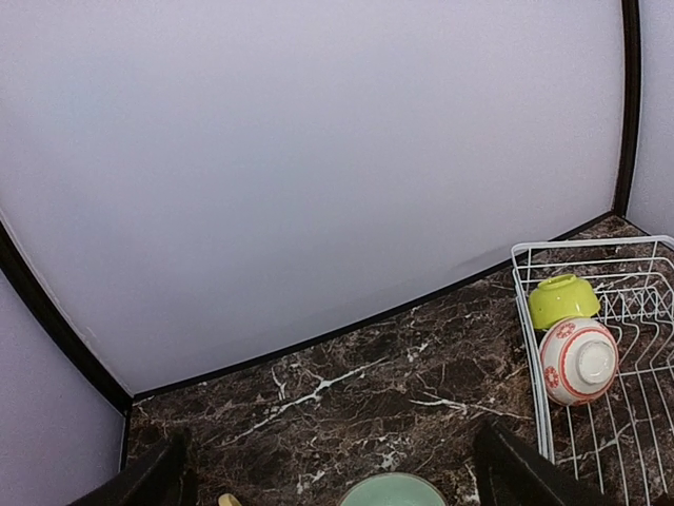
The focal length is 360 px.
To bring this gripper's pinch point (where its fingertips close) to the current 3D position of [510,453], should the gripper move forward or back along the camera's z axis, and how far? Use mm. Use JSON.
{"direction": "back", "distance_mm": 22}

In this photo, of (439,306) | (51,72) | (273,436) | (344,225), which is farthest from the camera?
(439,306)

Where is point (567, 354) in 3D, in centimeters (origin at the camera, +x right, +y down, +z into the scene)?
(26.9, 11.3, 33.5)

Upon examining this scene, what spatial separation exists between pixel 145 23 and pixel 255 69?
151 mm

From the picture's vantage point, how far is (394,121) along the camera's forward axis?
0.477 meters

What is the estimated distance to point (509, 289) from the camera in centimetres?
58.5

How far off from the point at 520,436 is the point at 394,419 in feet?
0.559

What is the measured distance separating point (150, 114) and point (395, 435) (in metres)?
0.512

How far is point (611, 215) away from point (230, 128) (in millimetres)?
868

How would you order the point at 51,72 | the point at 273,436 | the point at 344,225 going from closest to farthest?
the point at 51,72 → the point at 273,436 → the point at 344,225

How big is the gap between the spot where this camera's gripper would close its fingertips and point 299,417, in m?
0.430

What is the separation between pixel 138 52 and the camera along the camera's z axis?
34.6 centimetres

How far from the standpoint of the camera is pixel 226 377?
1.879ft

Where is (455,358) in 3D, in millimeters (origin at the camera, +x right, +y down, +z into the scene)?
(189, 155, 501)

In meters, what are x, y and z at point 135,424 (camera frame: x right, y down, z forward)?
(-0.332, 0.292, 0.515)

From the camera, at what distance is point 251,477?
413 millimetres

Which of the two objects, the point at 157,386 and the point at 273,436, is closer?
the point at 273,436

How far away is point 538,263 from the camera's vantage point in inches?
24.18

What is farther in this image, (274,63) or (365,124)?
(365,124)

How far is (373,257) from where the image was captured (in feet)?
1.906

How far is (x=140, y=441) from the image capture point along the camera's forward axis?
19.07 inches

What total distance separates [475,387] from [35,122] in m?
0.694

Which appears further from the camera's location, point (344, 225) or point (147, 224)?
point (344, 225)

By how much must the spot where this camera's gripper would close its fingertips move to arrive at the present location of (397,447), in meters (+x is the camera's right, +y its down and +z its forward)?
(0.086, 0.190, 0.317)

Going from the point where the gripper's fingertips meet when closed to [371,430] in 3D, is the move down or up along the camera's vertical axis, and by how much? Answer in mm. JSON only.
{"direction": "down", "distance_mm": 179}

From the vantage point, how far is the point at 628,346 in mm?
408

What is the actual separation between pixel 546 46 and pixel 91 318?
888mm
